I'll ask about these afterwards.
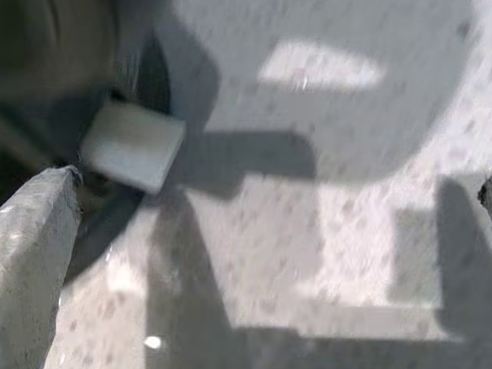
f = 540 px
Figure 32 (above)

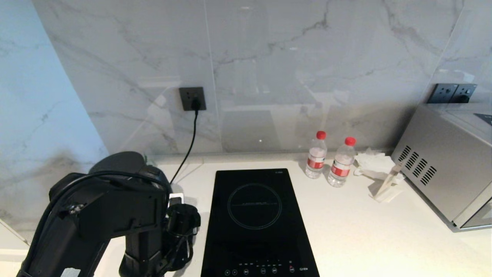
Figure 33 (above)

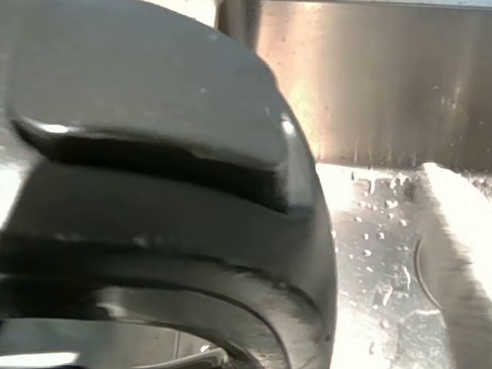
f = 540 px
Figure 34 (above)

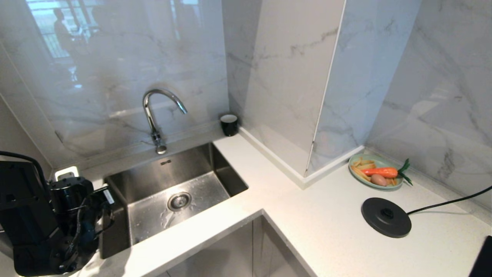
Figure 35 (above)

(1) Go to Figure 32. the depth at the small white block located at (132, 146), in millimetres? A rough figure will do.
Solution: 142 millimetres
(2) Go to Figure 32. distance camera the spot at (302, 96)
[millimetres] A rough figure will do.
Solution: 176 millimetres
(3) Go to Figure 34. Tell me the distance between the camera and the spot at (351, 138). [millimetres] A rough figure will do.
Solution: 540 millimetres
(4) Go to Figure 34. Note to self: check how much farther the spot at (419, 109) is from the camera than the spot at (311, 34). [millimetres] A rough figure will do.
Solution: 66 millimetres
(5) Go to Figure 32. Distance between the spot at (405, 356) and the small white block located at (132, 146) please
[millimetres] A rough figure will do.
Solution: 93 millimetres
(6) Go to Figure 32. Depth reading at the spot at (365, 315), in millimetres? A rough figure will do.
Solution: 149 millimetres
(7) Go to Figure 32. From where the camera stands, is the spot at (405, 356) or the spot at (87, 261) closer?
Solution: the spot at (405, 356)
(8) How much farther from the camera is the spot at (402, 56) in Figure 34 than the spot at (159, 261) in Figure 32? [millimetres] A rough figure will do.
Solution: 276 millimetres
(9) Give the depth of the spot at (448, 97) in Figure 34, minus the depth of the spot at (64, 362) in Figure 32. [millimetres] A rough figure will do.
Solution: 320 millimetres
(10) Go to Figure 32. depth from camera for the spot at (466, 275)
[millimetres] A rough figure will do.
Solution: 148 millimetres
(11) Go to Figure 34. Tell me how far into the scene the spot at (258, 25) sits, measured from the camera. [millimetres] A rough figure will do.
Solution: 423 millimetres
